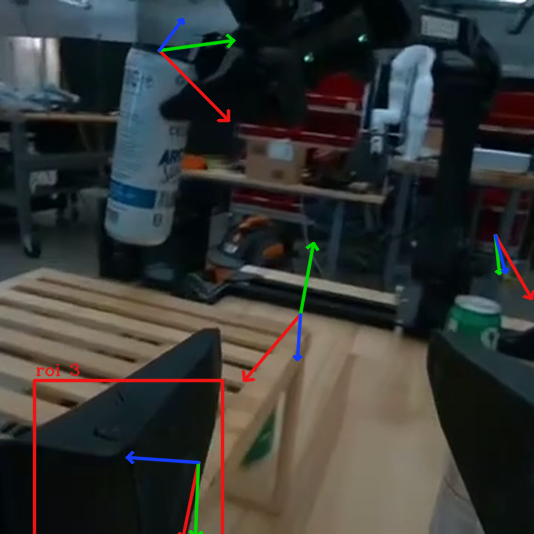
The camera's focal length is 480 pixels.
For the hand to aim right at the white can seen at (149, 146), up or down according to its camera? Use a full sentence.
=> In this camera frame, the fingers aim at the white can seen at (149, 146) once they move up.
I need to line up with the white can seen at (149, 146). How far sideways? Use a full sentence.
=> To line the gripper up with the white can seen at (149, 146), it needs to move 125 mm to the left.
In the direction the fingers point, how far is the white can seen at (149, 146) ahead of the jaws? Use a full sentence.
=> In the pointing direction, the distance still to close between the jaws and the white can seen at (149, 146) is 304 mm.
